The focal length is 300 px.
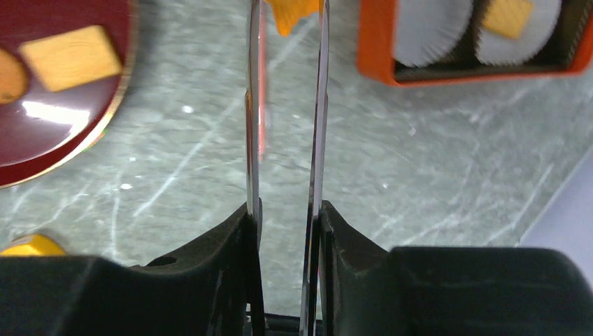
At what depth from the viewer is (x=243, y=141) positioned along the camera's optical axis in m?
0.290

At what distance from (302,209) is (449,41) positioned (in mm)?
218

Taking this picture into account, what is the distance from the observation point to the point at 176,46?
24.5 cm

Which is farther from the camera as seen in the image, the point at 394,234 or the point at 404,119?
the point at 394,234

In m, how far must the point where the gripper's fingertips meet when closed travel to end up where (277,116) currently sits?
0.154

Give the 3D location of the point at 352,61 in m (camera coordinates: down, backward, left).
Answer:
(-0.097, -0.281, -0.047)

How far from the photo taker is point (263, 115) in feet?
0.930

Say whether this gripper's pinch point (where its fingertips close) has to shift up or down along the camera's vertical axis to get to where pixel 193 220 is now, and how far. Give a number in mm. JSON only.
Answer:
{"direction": "down", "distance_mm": 37}

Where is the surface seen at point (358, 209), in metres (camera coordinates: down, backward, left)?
(0.050, -0.353, -0.066)

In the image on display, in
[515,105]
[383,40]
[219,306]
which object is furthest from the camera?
[515,105]

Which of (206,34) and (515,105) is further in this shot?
(515,105)

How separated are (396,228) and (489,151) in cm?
14.4

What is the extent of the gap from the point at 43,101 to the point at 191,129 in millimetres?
112

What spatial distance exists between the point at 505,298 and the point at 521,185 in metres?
0.455

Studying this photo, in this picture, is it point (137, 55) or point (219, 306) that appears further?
point (137, 55)

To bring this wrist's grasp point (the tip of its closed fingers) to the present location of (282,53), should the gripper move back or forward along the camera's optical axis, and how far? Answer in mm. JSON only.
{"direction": "forward", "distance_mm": 116}

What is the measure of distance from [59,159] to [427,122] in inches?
13.45

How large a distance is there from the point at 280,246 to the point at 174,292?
312 mm

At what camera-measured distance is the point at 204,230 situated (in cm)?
32.0

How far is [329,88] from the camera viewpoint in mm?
287

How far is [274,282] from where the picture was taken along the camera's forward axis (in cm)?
37.1

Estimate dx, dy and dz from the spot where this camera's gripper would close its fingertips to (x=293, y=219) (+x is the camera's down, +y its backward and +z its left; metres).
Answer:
(0.040, -0.190, 0.004)

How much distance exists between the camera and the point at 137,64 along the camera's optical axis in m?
0.243

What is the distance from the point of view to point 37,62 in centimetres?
21.7

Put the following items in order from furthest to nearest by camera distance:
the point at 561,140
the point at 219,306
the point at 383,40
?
1. the point at 561,140
2. the point at 383,40
3. the point at 219,306

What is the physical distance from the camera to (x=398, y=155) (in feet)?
1.101

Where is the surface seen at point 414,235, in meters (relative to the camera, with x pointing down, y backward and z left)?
(0.089, -0.391, -0.145)
